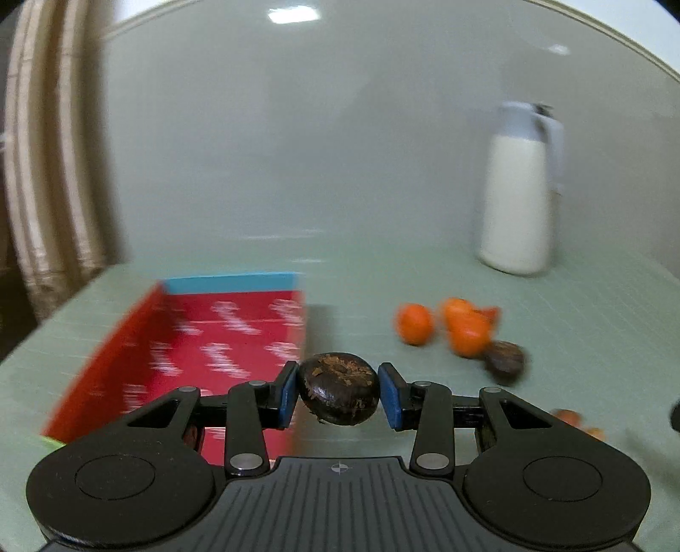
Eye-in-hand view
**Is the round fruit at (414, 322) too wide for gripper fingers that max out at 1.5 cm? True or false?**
True.

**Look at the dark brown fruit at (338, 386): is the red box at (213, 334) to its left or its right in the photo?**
Left.

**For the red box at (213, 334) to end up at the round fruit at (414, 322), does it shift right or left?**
Right.

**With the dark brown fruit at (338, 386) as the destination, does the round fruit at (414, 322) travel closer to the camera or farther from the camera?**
Closer.

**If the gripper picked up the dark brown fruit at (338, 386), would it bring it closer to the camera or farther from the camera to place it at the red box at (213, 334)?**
Farther.

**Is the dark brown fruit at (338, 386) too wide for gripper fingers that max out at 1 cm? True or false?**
True.

